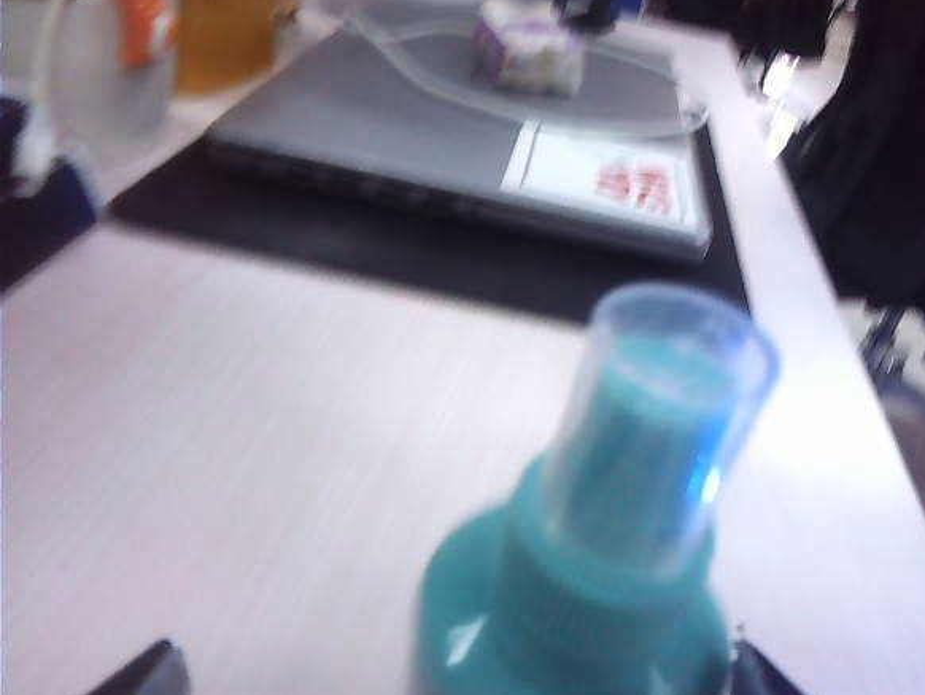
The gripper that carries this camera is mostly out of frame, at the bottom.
Question: whats the distance to the laptop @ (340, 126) from the gripper fingers
Answer: 288 mm

